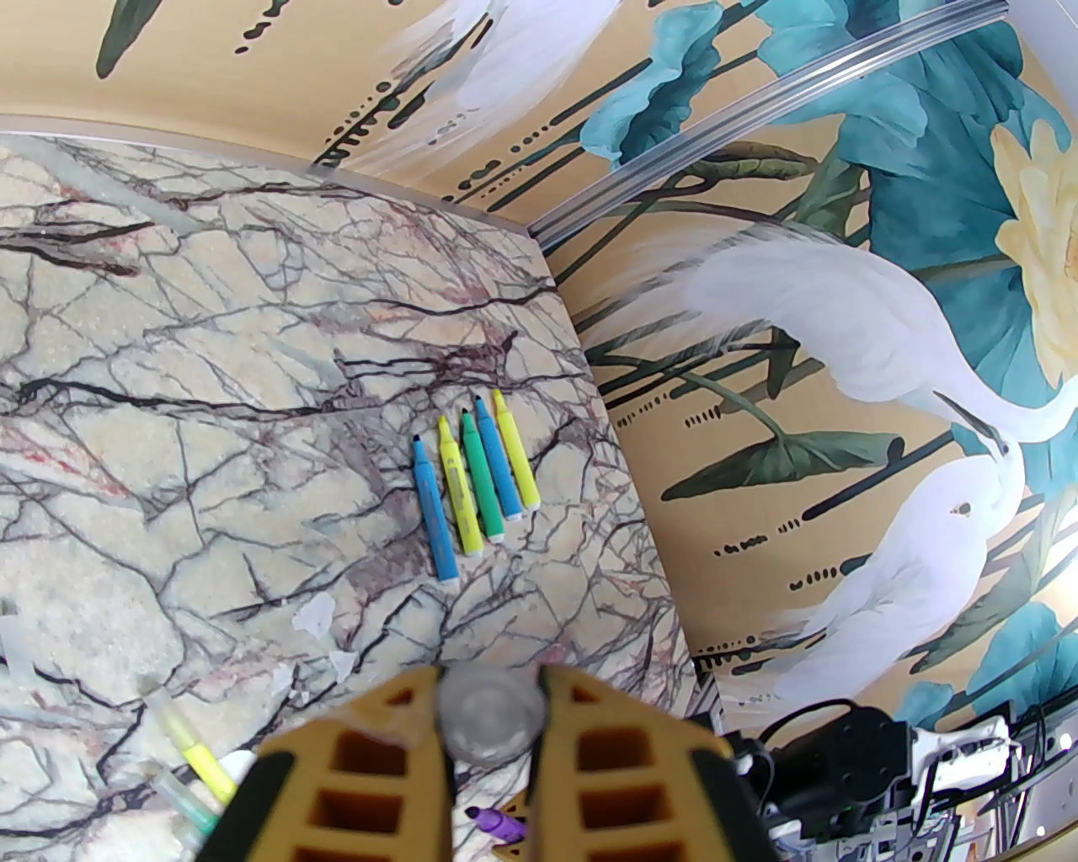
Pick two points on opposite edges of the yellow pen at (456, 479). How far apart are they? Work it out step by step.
Physical size ≈ 12.1 cm
Edges: (441, 416), (475, 555)
Size in the image = √((475 − 441)² + (555 − 416)²) = 143 px
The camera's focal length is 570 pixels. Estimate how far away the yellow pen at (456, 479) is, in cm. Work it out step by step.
Distance from the camera = focal length × physical size ÷ size in the image = 570 × 12.1 ÷ 143 = 48.2 cm
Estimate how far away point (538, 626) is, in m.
0.48
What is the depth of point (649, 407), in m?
0.78
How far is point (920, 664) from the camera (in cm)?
54.5
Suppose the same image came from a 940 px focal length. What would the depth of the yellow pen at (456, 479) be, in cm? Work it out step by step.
Distance from the camera = focal length × physical size ÷ size in the image = 940 × 12.1 ÷ 143 = 79.5 cm
